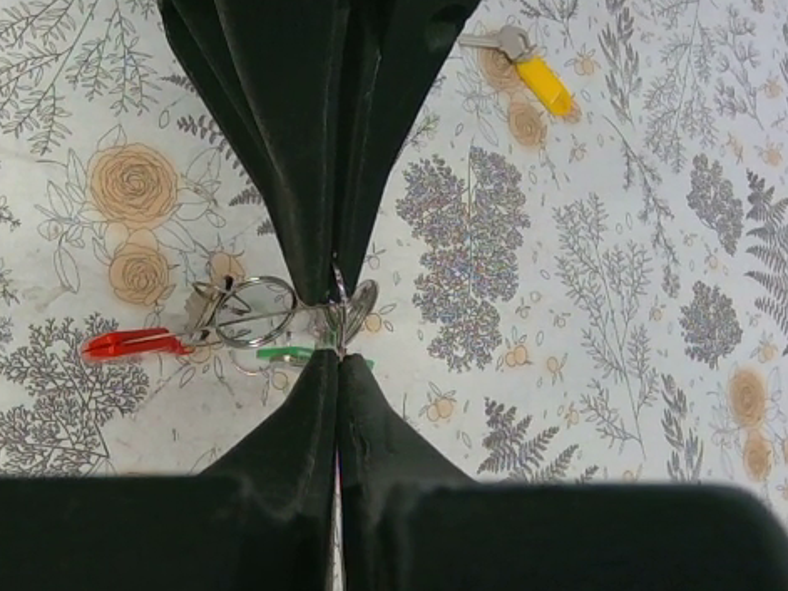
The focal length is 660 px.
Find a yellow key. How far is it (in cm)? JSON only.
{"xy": [534, 74], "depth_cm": 40.2}
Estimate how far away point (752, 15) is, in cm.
51.7
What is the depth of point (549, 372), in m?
0.381
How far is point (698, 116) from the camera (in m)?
0.470
